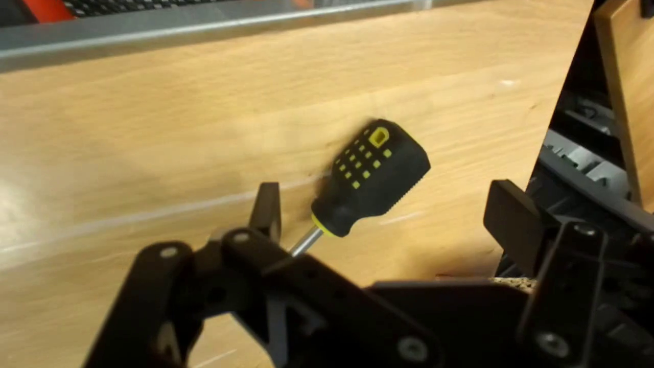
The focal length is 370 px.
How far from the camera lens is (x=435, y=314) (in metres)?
0.085

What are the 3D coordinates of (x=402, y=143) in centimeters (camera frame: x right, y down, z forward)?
(4.5, -2.6, 23.1)

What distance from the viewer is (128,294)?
0.087 metres

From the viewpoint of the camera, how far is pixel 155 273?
9.4cm

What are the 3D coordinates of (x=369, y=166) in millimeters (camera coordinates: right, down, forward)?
(25, -12, 239)

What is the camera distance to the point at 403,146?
231 millimetres

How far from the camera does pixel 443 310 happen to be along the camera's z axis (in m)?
0.086

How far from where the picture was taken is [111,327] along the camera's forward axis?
0.254 feet

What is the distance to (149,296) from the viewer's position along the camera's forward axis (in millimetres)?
86

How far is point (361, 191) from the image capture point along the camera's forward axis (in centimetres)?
24.2

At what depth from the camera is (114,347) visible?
7.3cm
